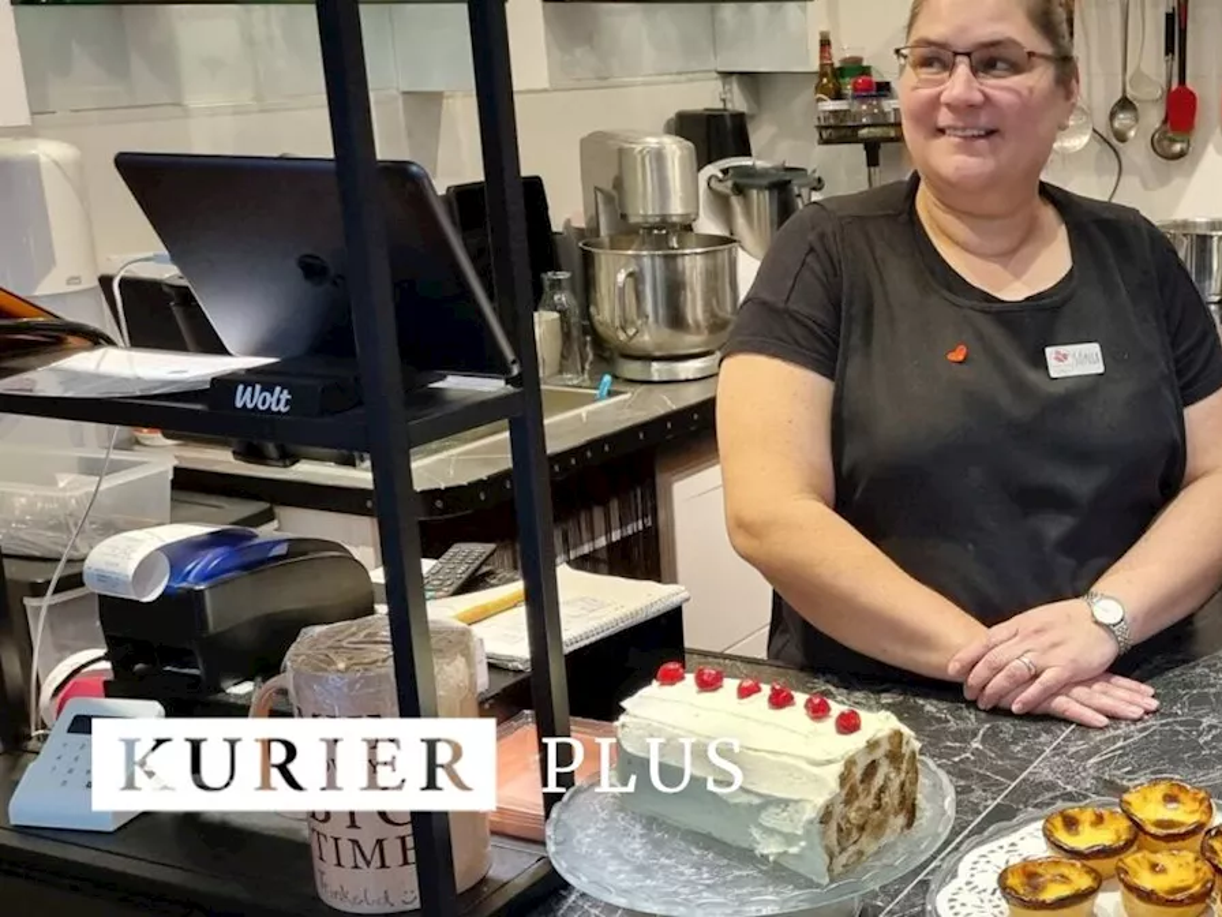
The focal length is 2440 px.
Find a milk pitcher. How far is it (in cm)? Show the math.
Pixel: (368, 688)
Opposite edges: (362, 618), (393, 912)
Size in the image = √((393 - 362)² + (912 - 618)²) = 296 px
Actual size ≈ 21.9 cm
Depth = focal length × actual size / size in the image = 2440 × 21.9 / 296 = 180.5 cm
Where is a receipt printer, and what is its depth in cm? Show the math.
Pixel: (231, 616)
Opposite edges: (112, 665), (360, 562)
Size in the image = √((360 - 112)² + (665 - 562)²) = 269 px
Actual size ≈ 22.5 cm
Depth = focal length × actual size / size in the image = 2440 × 22.5 / 269 = 204.1 cm
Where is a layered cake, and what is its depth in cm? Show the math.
Pixel: (767, 767)
Opposite edges: (621, 729), (914, 809)
Size in the image = √((914 - 621)² + (809 - 729)²) = 304 px
Actual size ≈ 22.7 cm
Depth = focal length × actual size / size in the image = 2440 × 22.7 / 304 = 182.2 cm
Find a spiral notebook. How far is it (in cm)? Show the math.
Pixel: (580, 613)
Opposite edges: (484, 642), (681, 586)
Size in the image = √((681 - 484)² + (642 - 586)²) = 205 px
Actual size ≈ 19.1 cm
Depth = focal length × actual size / size in the image = 2440 × 19.1 / 205 = 227.3 cm
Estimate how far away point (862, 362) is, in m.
2.430
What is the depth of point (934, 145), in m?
2.444
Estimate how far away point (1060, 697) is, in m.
2.189
